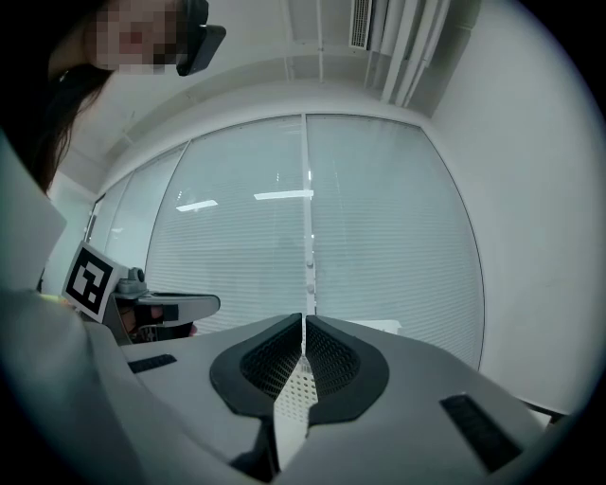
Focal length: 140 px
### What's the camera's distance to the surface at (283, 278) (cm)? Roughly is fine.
about 60 centimetres

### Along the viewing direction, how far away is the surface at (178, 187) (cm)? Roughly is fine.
about 79 centimetres

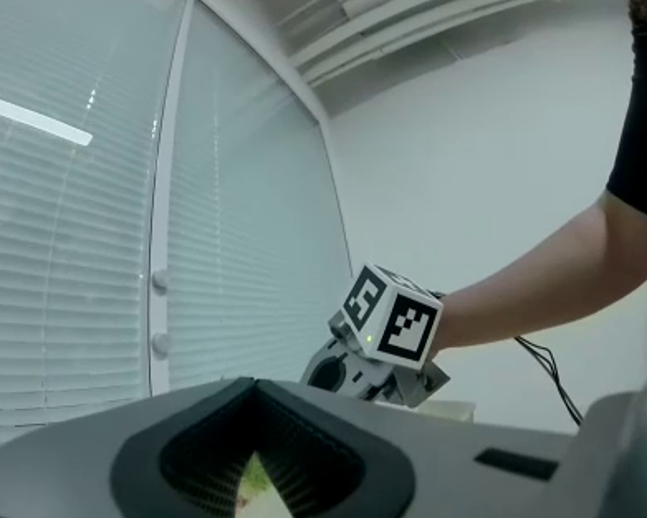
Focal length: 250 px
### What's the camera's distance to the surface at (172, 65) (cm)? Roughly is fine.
about 49 centimetres

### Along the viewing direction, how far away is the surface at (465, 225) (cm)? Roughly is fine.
about 117 centimetres

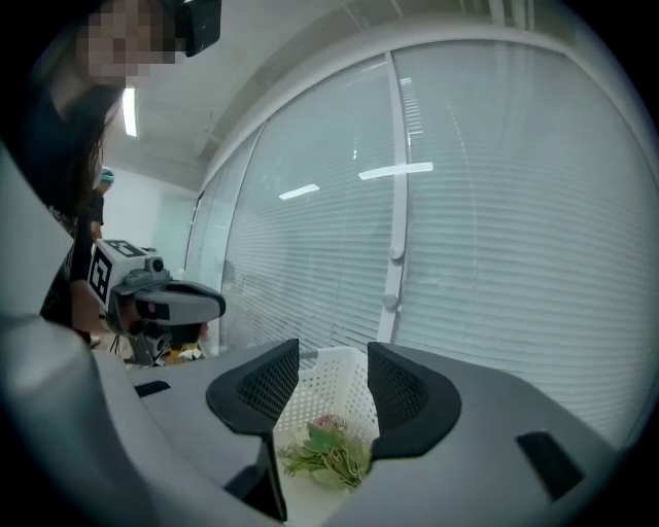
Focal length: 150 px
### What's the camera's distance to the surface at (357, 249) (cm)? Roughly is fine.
about 42 centimetres

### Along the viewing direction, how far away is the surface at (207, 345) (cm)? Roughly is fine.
about 110 centimetres

